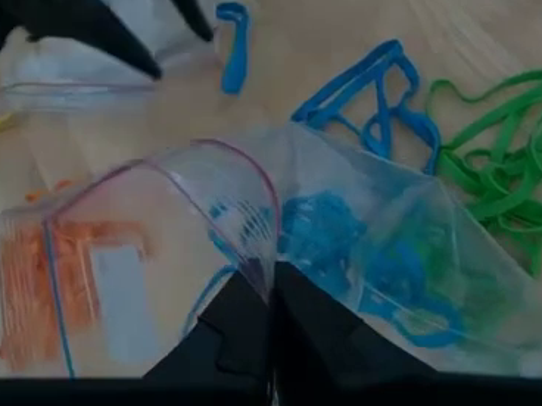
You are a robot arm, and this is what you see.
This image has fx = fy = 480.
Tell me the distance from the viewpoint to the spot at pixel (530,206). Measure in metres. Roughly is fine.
Its depth is about 0.25 metres.
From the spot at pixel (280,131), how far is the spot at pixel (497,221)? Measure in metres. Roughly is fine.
It's about 0.13 metres.
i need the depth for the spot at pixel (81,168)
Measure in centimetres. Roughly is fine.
About 36 centimetres from the camera.
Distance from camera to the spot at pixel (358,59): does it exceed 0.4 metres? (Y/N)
N.
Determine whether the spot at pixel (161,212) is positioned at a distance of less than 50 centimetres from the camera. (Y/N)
Y.
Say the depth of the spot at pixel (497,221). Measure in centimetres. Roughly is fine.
It's about 25 centimetres away.
